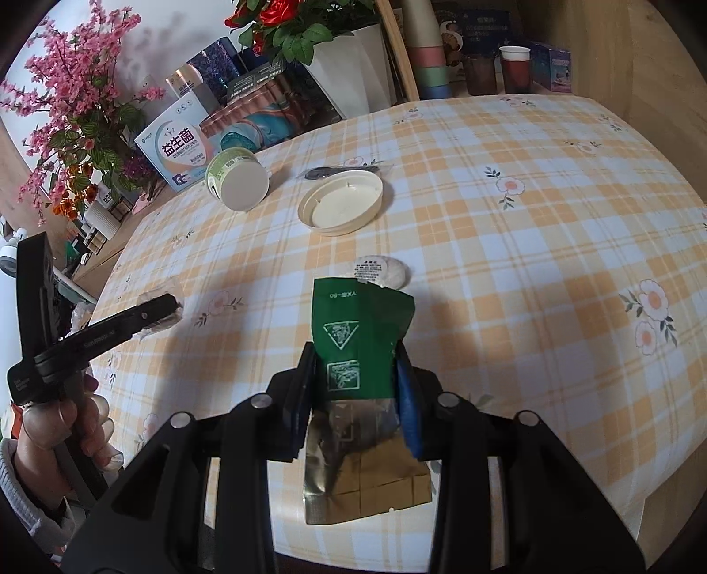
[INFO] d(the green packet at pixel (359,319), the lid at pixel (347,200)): 0.20 m
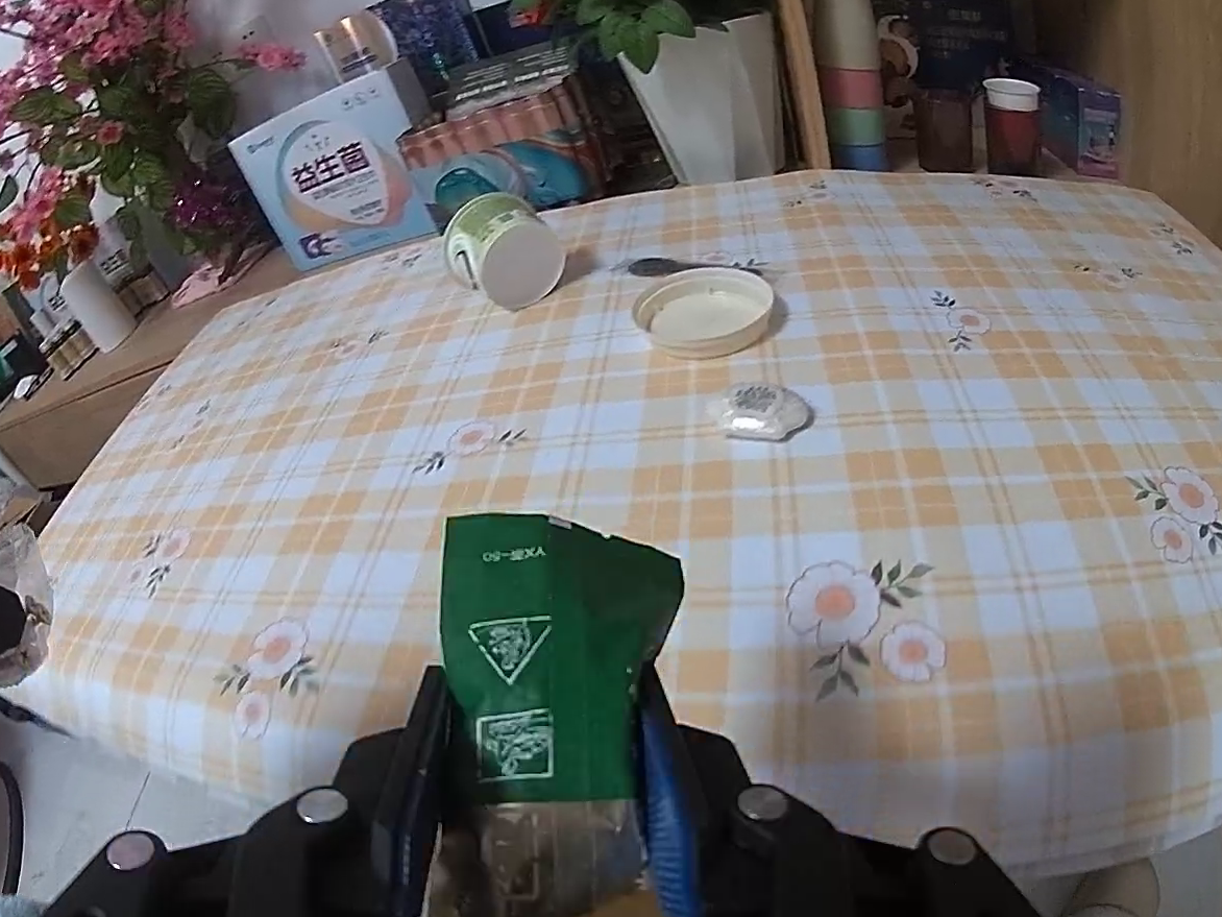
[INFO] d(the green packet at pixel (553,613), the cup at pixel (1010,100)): 0.71 m
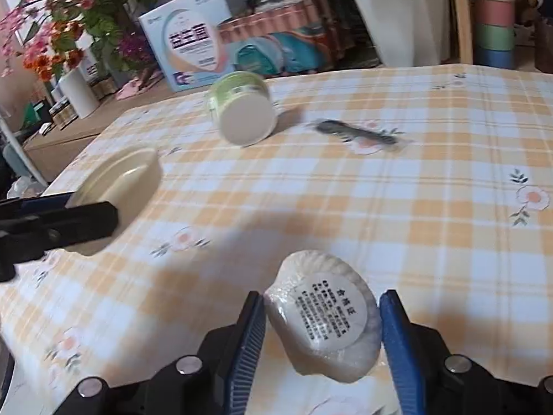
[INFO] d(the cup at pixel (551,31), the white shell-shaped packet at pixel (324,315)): 0.57 m
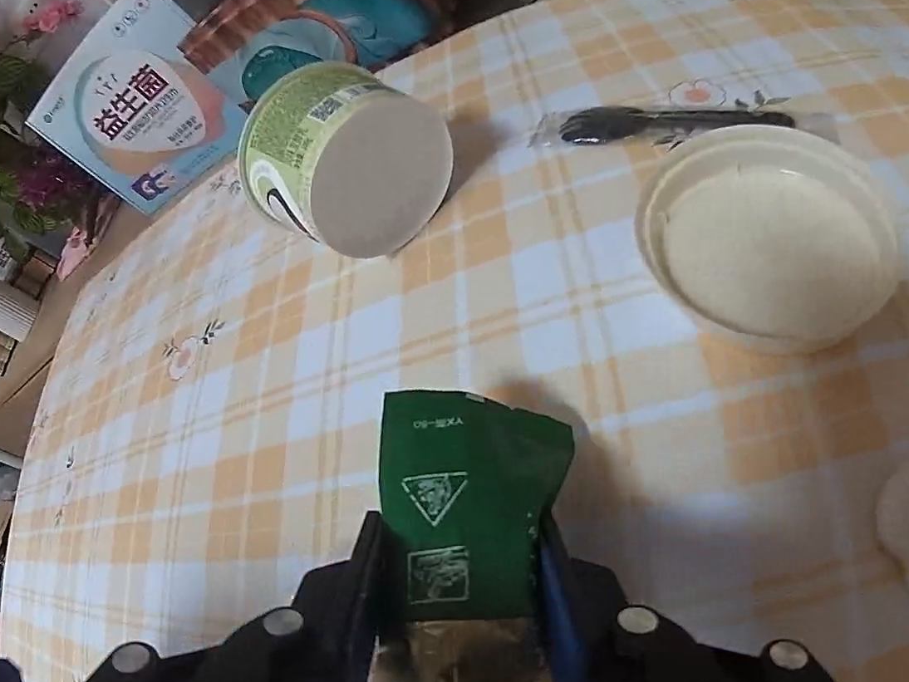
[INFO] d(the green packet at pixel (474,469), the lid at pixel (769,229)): 0.13 m
